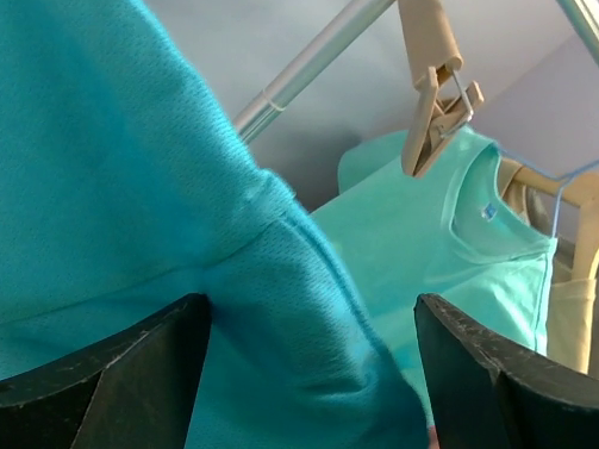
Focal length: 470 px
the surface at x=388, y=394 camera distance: 125mm
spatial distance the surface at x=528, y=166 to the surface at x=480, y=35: 216mm
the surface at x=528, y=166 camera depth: 575mm
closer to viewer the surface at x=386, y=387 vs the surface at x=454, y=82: The surface at x=386, y=387
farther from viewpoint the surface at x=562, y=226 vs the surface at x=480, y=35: The surface at x=480, y=35
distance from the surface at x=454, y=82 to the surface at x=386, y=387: 177mm
